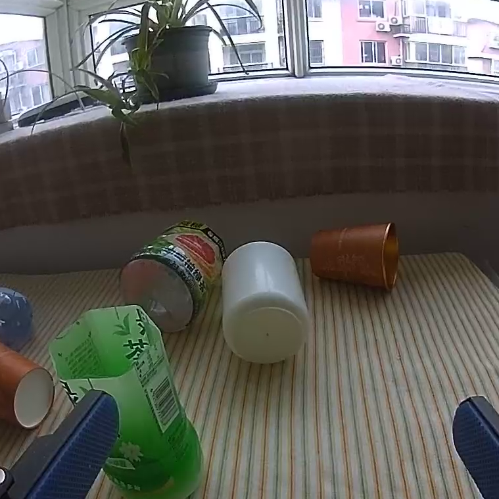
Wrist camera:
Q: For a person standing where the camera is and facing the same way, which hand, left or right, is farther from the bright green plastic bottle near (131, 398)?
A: right
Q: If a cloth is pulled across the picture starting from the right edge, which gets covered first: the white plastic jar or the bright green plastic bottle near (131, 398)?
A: the white plastic jar
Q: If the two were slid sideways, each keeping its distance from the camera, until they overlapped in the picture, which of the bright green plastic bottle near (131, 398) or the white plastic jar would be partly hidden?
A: the white plastic jar
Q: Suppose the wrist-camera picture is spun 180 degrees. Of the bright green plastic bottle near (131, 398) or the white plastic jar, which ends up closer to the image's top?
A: the bright green plastic bottle
